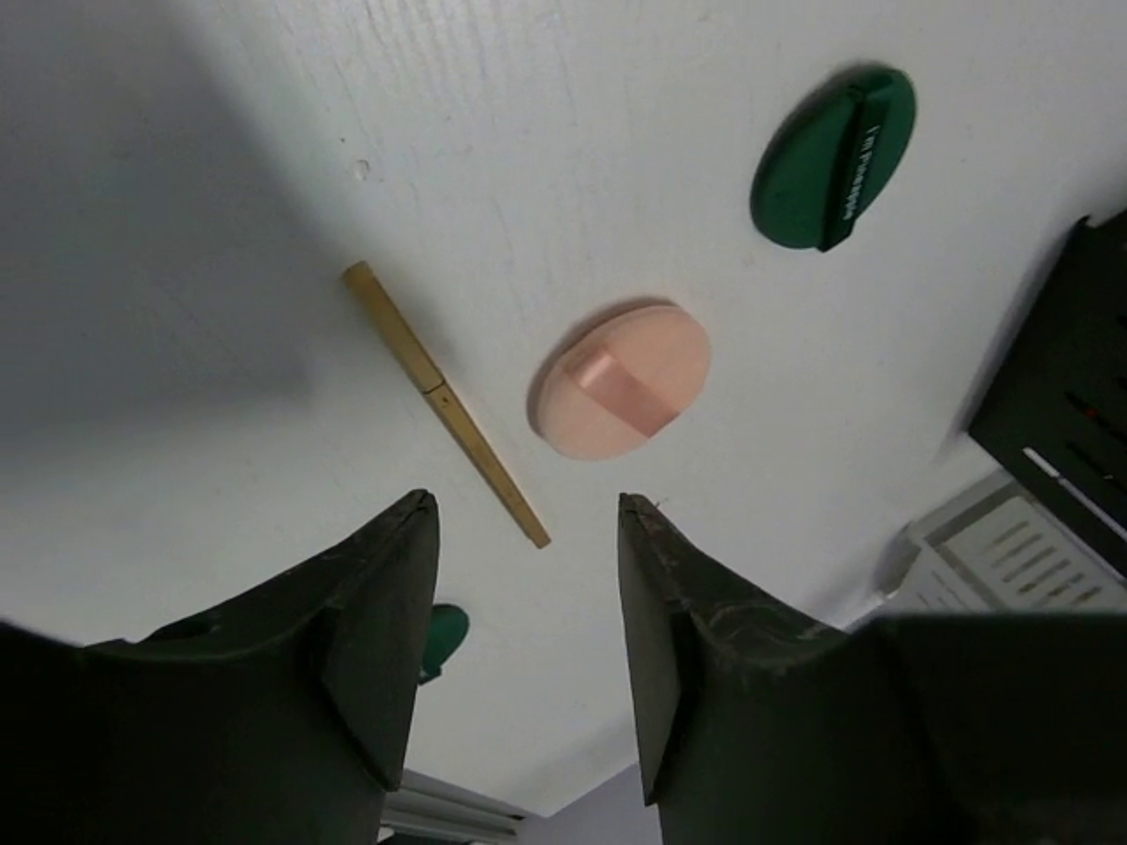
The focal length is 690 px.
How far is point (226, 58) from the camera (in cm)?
10.8
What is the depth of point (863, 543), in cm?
54.0
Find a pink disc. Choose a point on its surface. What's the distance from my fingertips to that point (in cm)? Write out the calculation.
Where the fingertips would meet: pixel (525, 507), depth ≈ 14.9 cm
Pink disc: pixel (636, 370), depth ≈ 20.3 cm
Ahead = object depth - fingertip depth = 20.3 - 14.9 = 5.4 cm
Right of the fingertips ≈ 3.1 cm
Down from the fingertips ≈ -3.4 cm
Total distance = √(ahead² + right² + down²) = √(5.4² + 3.1² + (-3.4)²) = 7.1 cm
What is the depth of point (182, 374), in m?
0.146
